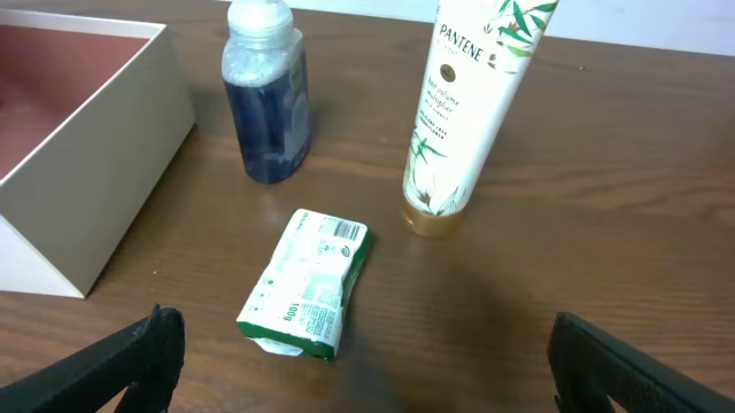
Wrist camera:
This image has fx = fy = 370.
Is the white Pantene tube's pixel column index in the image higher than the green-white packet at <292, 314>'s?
yes
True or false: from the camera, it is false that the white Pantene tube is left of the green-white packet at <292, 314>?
true
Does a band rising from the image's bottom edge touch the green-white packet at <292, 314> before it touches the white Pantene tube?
yes
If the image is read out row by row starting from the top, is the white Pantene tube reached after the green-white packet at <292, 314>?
no
